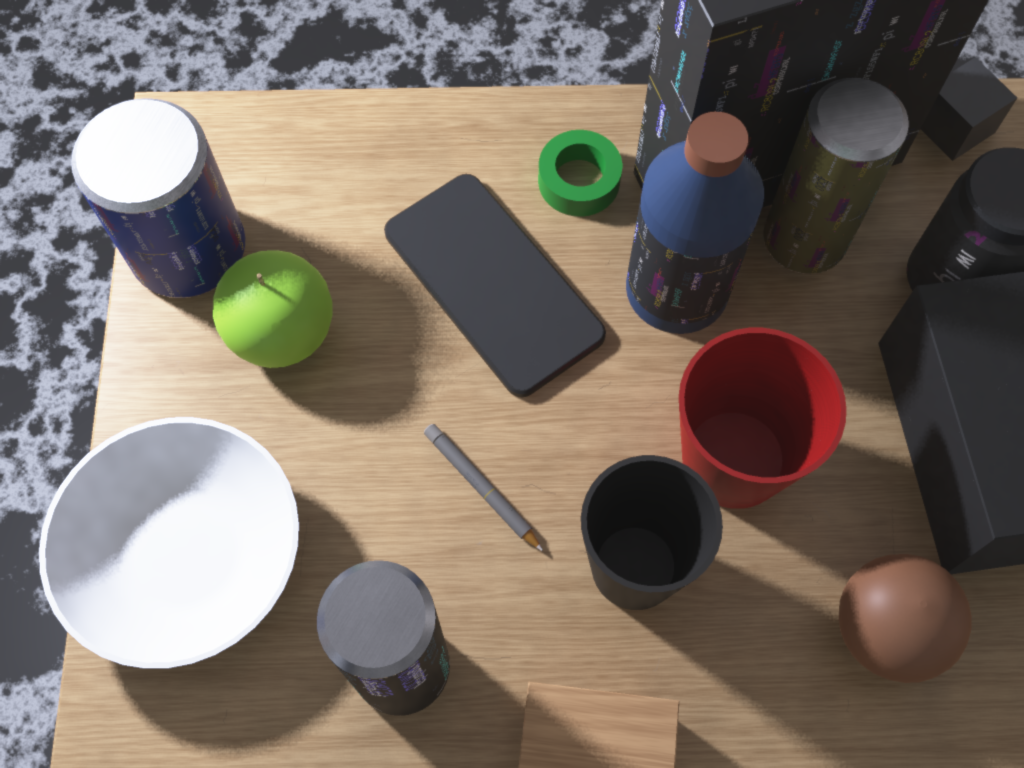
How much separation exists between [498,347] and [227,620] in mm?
221

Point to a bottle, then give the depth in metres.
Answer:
(694, 226), 0.624 metres

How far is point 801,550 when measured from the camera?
68.1 cm

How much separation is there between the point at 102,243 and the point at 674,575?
137.2cm

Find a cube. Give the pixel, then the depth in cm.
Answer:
(967, 109), 74.9 cm

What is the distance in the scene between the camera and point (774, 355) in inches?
25.62

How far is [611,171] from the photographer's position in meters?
0.756

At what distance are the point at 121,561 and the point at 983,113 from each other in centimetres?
58.5

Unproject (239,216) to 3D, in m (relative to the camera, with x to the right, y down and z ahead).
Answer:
(-0.174, -0.107, 0.766)

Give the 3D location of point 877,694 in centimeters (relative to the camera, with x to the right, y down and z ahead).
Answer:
(19.8, 16.8, 65.0)

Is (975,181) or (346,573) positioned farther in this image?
(975,181)

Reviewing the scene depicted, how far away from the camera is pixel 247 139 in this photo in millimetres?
788

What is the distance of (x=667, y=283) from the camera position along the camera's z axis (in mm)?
679

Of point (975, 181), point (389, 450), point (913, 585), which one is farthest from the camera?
point (389, 450)

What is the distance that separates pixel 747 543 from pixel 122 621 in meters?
0.350

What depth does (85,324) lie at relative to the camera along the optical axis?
1.748 meters

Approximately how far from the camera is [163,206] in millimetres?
647

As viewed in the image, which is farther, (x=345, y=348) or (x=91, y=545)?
(x=345, y=348)

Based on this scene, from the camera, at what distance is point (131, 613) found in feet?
2.168
